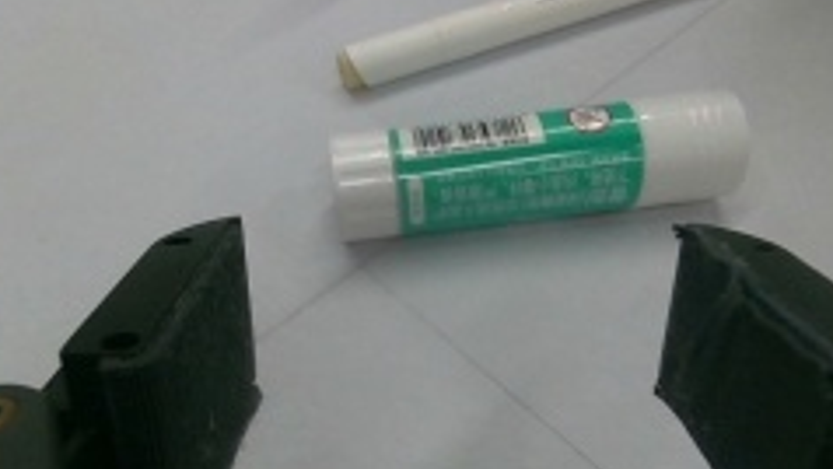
To get the white stick at (449, 40) to the glue stick at (593, 159), which way does it have to go in the frame: down or up?
Options: down | up
Answer: down
Relative to the glue stick at (593, 159), tell me if the white stick at (449, 40) is right or left in the image.
Options: left | right
Answer: left
Would the glue stick at (593, 159) be too wide for fingers opened to 1 cm?
Options: Yes | No
Answer: Yes
